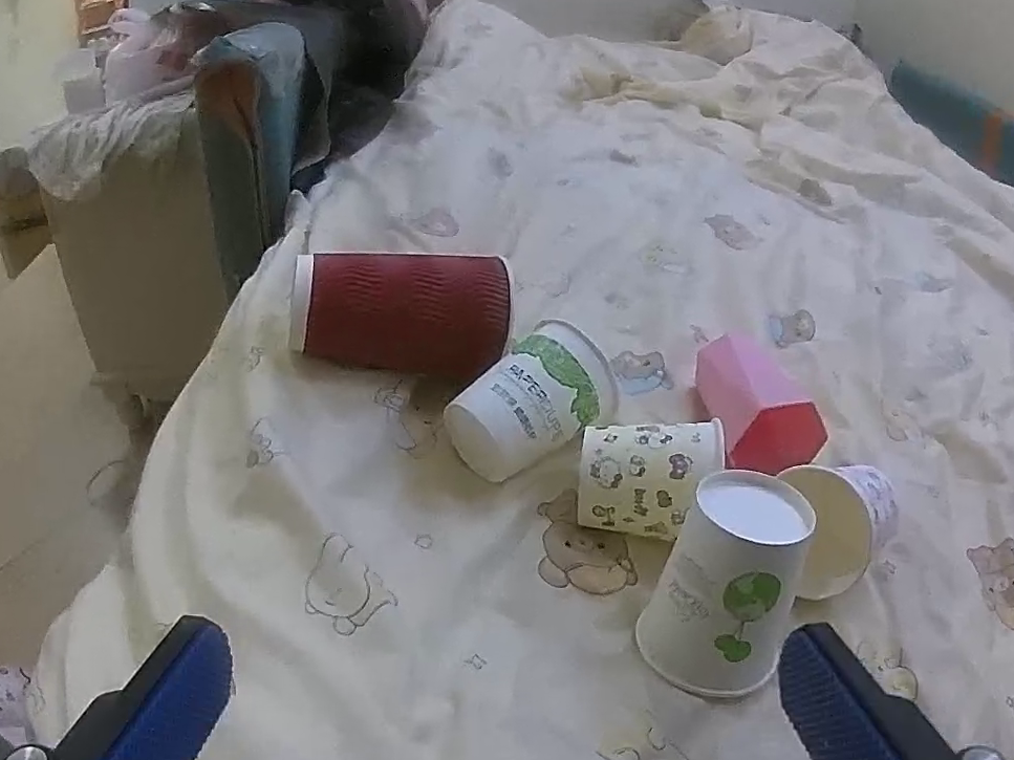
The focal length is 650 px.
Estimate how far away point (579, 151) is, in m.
0.76
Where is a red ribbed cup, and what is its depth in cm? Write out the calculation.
Pixel: (403, 313)
Opposite edges: (292, 314), (510, 321)
Size in the image = sqrt((510 - 292)**2 + (321 - 314)**2) = 218 px
Real size ~ 12.7 cm
Depth = focal length * real size / size in the image = 650 * 12.7 / 218 = 37.9 cm
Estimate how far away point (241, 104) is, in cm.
51.0
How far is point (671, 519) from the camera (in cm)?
31.3
